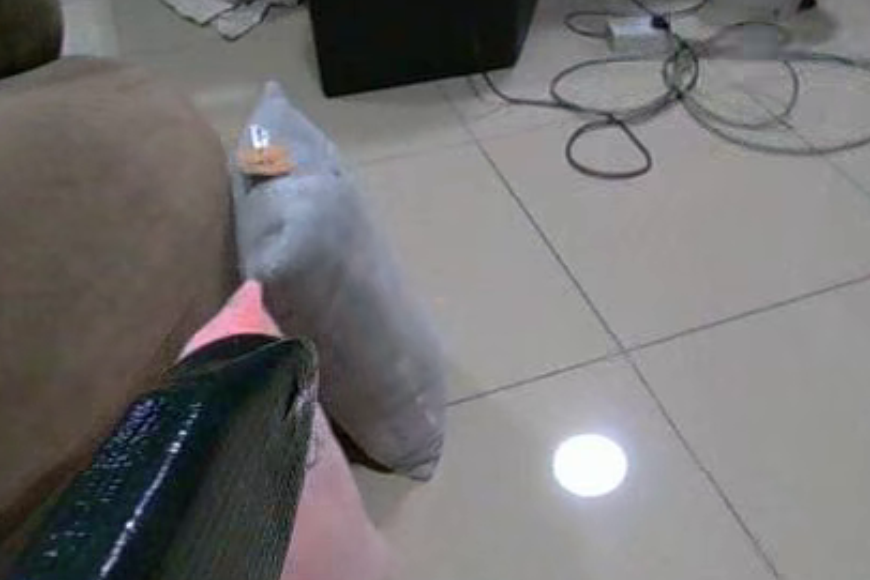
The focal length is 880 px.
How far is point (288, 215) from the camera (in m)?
0.735
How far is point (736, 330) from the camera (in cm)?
114.4
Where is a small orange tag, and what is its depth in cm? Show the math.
Pixel: (260, 161)
Edge pixels: (238, 161), (292, 161)
Apparent size = 292 - 238 = 54 px
Physical size ≈ 4.8 cm
Distance = focal length · physical size / apparent size = 880 · 4.8 / 54 = 78.2 cm
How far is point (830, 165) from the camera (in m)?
1.438
